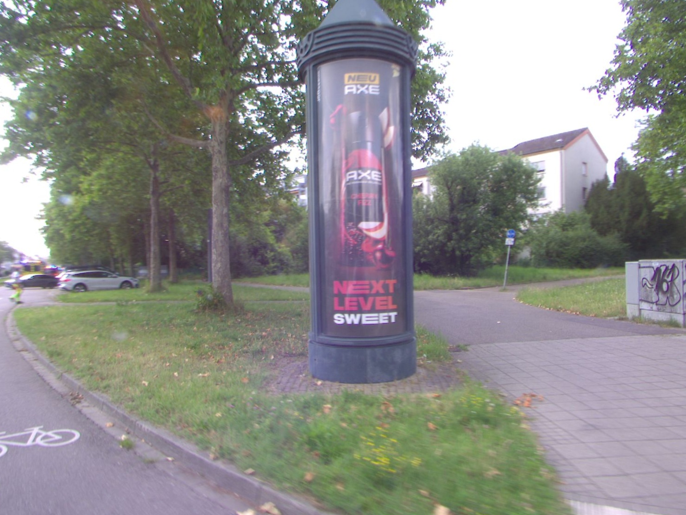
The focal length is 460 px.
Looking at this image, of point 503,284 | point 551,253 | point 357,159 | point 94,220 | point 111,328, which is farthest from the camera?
point 551,253

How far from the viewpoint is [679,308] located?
381 inches

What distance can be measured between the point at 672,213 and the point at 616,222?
16.8ft

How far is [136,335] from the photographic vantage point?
9.33 meters

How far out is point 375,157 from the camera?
5.83m

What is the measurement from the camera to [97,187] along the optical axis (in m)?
28.4

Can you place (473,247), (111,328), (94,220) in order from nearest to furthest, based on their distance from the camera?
1. (111,328)
2. (473,247)
3. (94,220)

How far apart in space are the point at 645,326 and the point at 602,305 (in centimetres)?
290

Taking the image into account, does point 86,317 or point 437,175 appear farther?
point 437,175

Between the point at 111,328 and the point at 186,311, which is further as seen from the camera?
the point at 186,311

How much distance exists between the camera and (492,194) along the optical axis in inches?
1173

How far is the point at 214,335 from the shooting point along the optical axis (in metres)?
9.30

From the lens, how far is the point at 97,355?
7352 mm

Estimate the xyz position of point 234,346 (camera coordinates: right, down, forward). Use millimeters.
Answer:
(-1877, 1485, 7922)

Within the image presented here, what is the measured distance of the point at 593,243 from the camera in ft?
129

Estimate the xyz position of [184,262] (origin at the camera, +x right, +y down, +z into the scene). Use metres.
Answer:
(-20.47, 0.64, 59.52)

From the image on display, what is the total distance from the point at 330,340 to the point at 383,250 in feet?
4.26

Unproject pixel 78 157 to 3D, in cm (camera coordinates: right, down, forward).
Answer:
(-994, -361, 1745)

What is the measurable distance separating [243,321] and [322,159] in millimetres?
6286

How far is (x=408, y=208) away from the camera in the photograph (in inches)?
241

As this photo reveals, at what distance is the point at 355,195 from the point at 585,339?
6.06 m

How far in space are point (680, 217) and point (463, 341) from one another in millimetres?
41825

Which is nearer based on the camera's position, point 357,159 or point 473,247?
point 357,159
